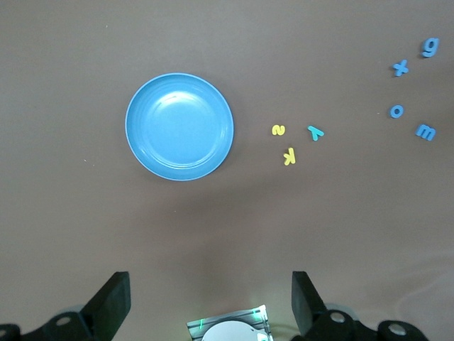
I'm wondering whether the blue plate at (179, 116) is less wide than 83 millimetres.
Nope.

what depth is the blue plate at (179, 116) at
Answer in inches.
20.3

